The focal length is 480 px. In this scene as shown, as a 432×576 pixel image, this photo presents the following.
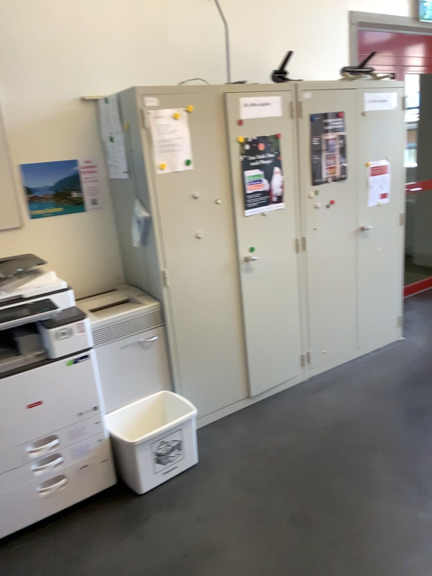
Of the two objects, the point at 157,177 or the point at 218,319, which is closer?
the point at 157,177

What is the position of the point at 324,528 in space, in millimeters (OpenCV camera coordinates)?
(460, 1042, 2008)

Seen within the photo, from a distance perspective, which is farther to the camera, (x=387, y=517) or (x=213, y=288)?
(x=213, y=288)

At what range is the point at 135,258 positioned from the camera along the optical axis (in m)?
2.75

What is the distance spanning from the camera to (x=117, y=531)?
2100 millimetres

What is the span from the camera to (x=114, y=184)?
2.77 m

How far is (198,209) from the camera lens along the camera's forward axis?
256 cm

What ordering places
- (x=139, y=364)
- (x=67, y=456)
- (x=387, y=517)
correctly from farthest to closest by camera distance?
(x=139, y=364) → (x=67, y=456) → (x=387, y=517)

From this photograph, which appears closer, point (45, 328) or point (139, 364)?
point (45, 328)

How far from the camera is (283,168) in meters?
2.82

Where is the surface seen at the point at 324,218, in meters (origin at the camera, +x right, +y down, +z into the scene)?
(0.71, -0.41, 3.09)

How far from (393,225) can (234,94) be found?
5.32ft

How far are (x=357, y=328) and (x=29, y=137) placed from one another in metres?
2.50

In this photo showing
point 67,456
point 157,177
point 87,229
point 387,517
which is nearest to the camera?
point 387,517

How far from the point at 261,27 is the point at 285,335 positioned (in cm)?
205

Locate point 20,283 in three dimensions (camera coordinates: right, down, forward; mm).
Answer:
(-881, 8, 2154)

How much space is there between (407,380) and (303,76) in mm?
2234

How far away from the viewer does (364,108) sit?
3.10 m

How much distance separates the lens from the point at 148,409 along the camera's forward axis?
8.51 feet

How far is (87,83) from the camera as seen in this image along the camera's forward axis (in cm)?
261

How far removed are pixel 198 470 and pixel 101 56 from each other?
229 centimetres

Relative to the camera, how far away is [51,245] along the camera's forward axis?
8.76ft

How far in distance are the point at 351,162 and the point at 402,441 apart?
1736mm
